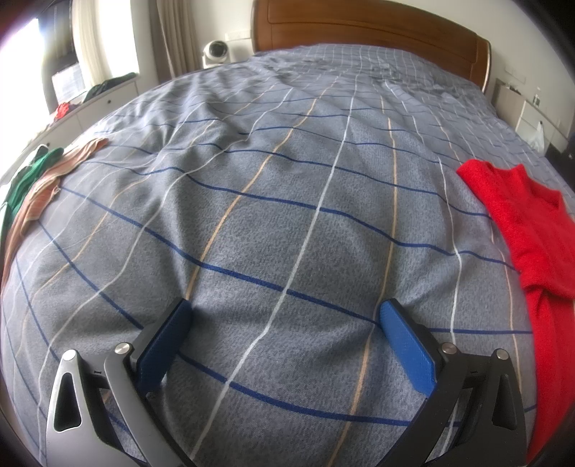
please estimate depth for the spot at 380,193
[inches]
About 5.4 in.
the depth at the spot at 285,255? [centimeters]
That's 10.6 cm.
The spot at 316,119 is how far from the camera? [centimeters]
Approximately 21.6 cm.
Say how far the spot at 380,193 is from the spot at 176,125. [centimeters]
25.3 cm or so.
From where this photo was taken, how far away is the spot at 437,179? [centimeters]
14.8 cm, roughly.
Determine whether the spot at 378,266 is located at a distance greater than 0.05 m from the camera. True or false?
True.
